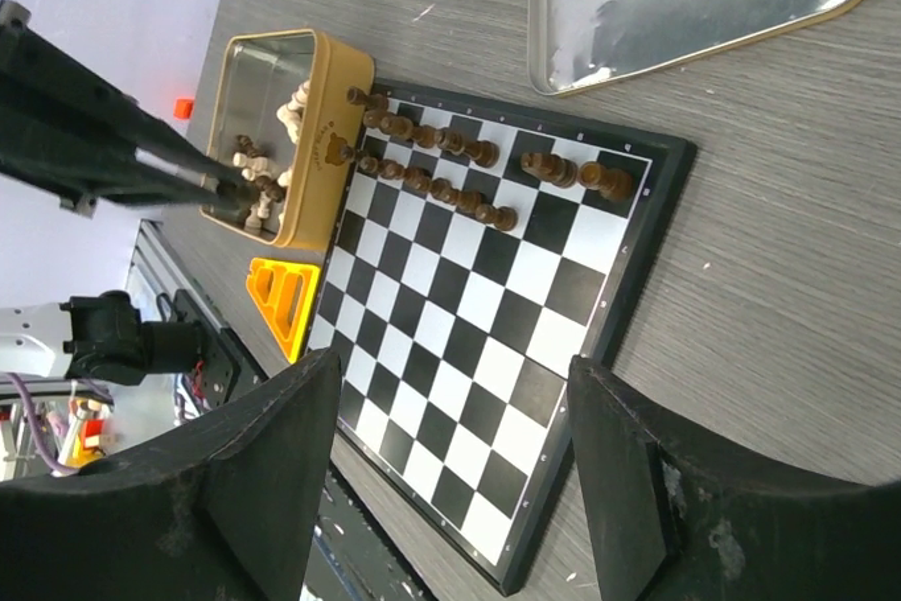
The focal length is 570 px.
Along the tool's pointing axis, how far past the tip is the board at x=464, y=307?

159mm

